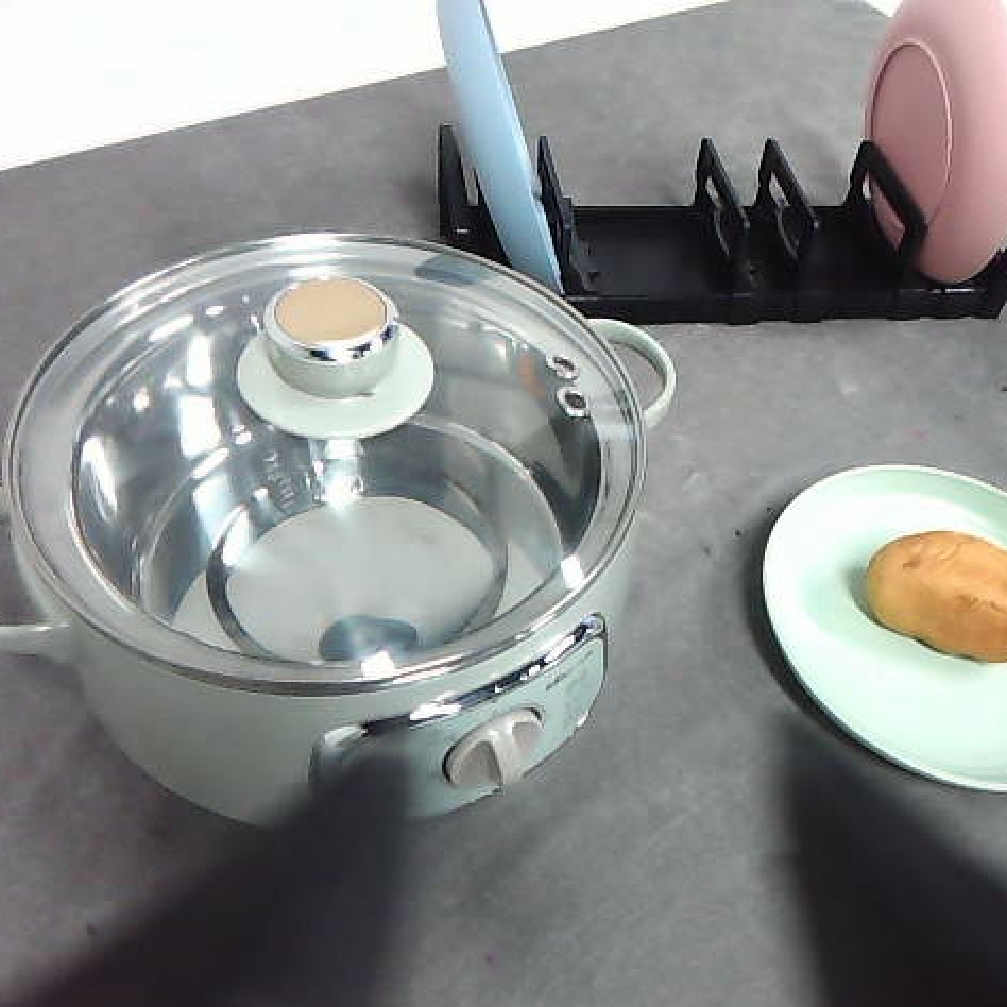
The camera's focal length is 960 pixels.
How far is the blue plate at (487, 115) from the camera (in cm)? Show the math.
True span ≈ 3.2 cm
Edge pixels: (468, 155), (523, 139)
Span in pixels = √((523 - 468)² + (155 - 139)²) = 57 px
Depth = focal length · true span / span in pixels = 960 · 3.2 / 57 = 53.9 cm
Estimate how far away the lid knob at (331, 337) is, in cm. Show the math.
True span ≈ 4.4 cm
Edge pixels: (266, 337), (396, 337)
Span in pixels = 396 - 266 = 130 px
Depth = focal length · true span / span in pixels = 960 · 4.4 / 130 = 32.5 cm
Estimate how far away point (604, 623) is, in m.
0.38
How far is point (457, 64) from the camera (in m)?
0.52
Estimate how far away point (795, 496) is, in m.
0.58
